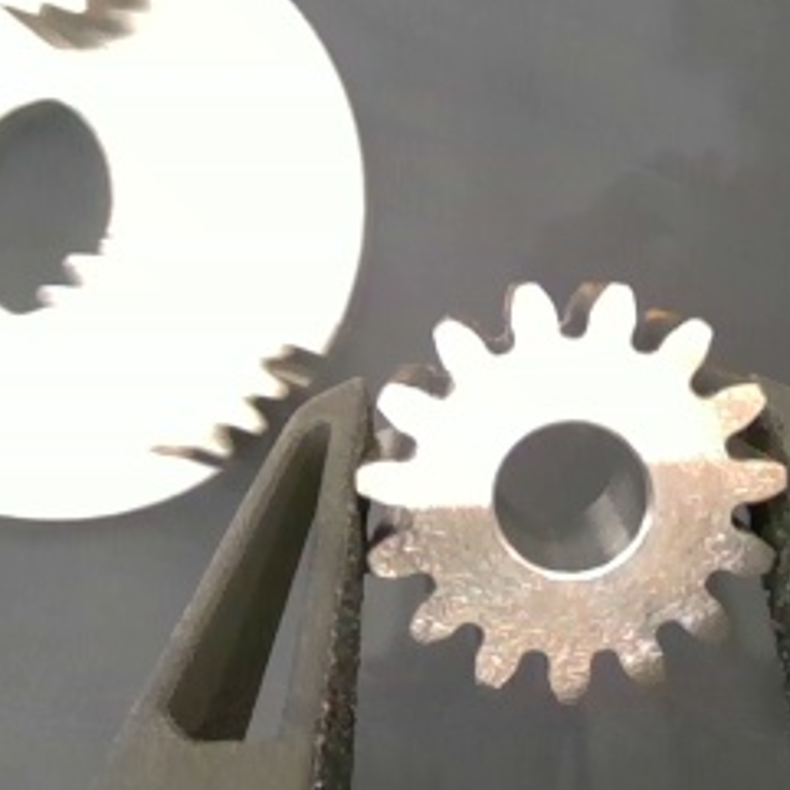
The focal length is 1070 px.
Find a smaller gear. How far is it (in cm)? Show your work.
Pixel: (565, 604)
Edges: (524, 285), (608, 649)
Span in pixels = √((608 − 524)² + (649 − 285)²) = 374 px
True span ≈ 3.7 cm
Distance from the camera = focal length × true span ÷ span in pixels = 1070 × 3.7 ÷ 374 = 10.6 cm
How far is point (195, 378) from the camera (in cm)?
22.7
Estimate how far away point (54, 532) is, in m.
0.237
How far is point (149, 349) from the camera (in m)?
0.227
